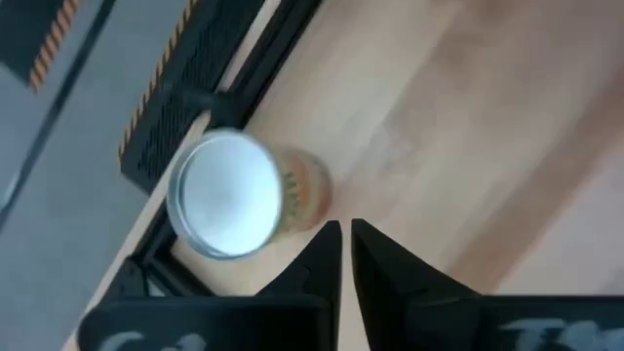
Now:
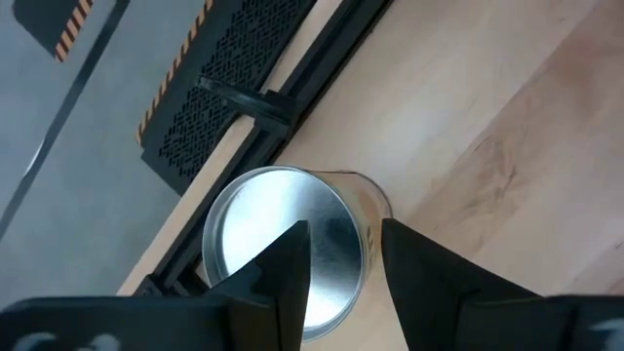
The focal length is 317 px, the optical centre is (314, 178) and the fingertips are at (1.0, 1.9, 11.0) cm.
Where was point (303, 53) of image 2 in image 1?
[247, 58]
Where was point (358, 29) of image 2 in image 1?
[289, 34]
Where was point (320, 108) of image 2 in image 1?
[264, 103]
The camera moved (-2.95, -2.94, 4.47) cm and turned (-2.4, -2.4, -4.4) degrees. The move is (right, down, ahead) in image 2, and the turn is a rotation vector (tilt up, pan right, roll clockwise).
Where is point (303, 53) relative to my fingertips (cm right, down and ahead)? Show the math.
In image 1: (247, 58)
Lens distortion: small
Corrected for the turn = (247, 58) rotated by (2.4, 2.4, 4.4) degrees = (270, 39)
Disparity in x = 270 - 303 = -33 px
Pixels from centre = 270 - 314 = -44 px
Depth = (focal length * move right - pixels from centre * move ahead) / disparity = (317 * (-2.95) - (-44) * 4.47) / (-33) = (-935.15 - (-196.68)) / (-33) = -738.47 / (-33) = 22.4 cm
Right of the camera = (x - centre x) * depth / focal length = (303 - 314) * 22.4 / 317 = -0.8 cm
Down from the camera = (y - centre y) * depth / focal length = (53 - 178) * 22.4 / 317 = -8.8 cm
Offset = (right, down, depth) - fingertips = (-0.8, -8.8, 22.4) - (1.0, 1.9, 11.0) = (-1.8, -10.7, 11.4) cm
Between the fingers? no
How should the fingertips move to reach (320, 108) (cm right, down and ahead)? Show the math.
In image 1: (264, 103)
Lens distortion: small
Corrected for the turn = (264, 103) rotated by (2.4, 2.4, 4.4) degrees = (283, 86)
Disparity in x = 283 - 320 = -37 px
Pixels from centre = 283 - 314 = -31 px
Depth = (focal length * move right - pixels from centre * move ahead) / disparity = (317 * (-2.95) - (-31) * 4.47) / (-37) = (-935.15 - (-138.57)) / (-37) = -796.58 / (-37) = 21.5 cm
Right of the camera = (x - centre x) * depth / focal length = (320 - 314) * 21.5 / 317 = 0.4 cm
Down from the camera = (y - centre y) * depth / focal length = (108 - 178) * 21.5 / 317 = -4.7 cm
Offset = (right, down, depth) - fingertips = (0.4, -4.7, 21.5) - (1.0, 1.9, 11.0) = (-0.6, -6.6, 10.5) cm
Between the fingers? no
